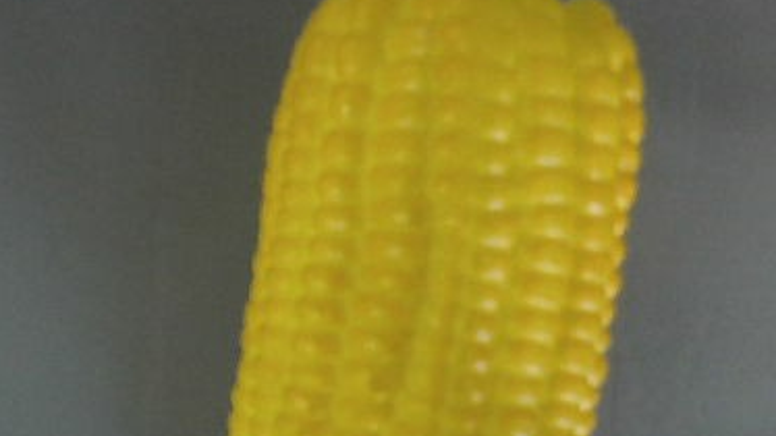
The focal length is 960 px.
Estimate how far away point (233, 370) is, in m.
0.174
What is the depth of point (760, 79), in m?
0.168
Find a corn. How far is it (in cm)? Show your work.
Position in the image: (451, 179)
Endpoints: (237, 380), (593, 431)
Size in pixels = sqrt((593 - 237)**2 + (431 - 380)**2) = 360 px
Actual size ~ 4.7 cm
Distance = focal length * actual size / size in pixels = 960 * 4.7 / 360 = 12.5 cm
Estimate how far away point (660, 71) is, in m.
0.168
